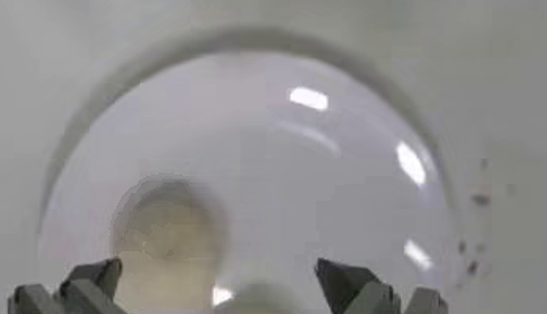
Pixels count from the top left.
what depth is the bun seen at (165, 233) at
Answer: roughly 387 millimeters
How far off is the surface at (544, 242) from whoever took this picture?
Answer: roughly 465 millimeters
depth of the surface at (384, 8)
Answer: roughly 434 millimeters
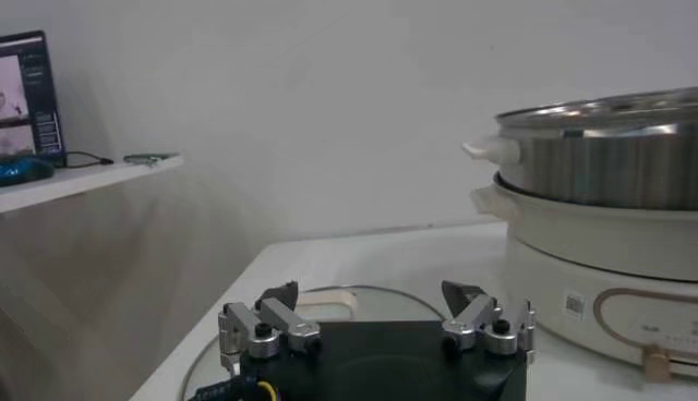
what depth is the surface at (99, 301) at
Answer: roughly 876 millimeters
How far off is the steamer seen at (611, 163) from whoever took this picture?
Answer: roughly 270 millimeters
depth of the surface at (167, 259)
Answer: roughly 825 millimeters
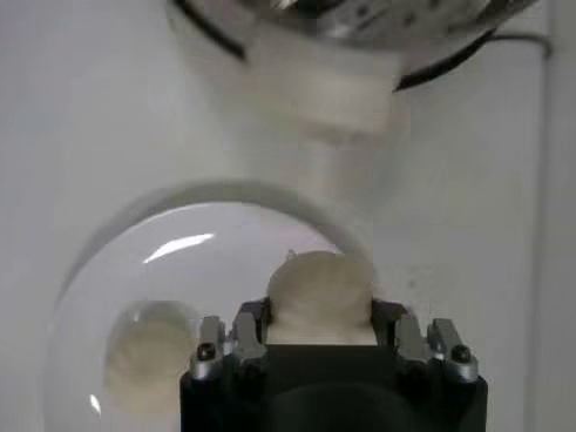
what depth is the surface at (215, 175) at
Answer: roughly 407 millimeters
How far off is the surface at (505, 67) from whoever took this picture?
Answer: roughly 458 millimeters
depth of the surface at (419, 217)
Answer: roughly 435 millimeters
